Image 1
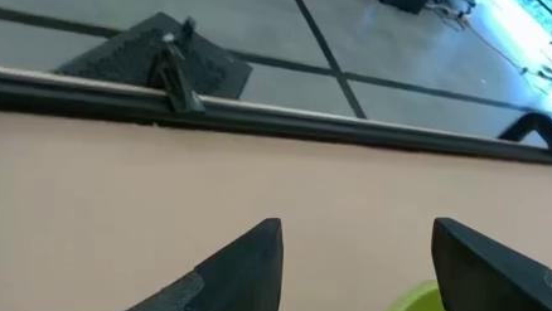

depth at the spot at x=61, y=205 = 27 centimeters.
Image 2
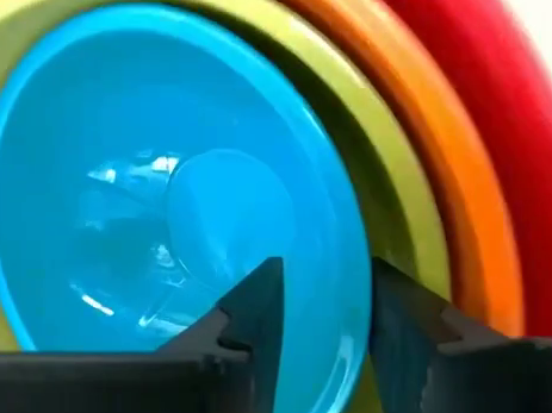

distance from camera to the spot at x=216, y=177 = 14 centimeters.
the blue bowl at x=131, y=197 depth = 15 centimeters.
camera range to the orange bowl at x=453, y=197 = 9 centimeters.
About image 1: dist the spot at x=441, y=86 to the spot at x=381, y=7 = 57 centimeters.
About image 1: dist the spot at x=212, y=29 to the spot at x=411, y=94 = 79 centimeters.
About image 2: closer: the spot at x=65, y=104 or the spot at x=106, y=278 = The spot at x=65, y=104.
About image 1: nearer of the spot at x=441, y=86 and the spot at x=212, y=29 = The spot at x=212, y=29.
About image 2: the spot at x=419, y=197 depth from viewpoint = 9 centimeters.
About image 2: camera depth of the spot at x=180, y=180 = 14 centimeters.
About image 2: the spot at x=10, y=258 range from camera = 14 centimeters.
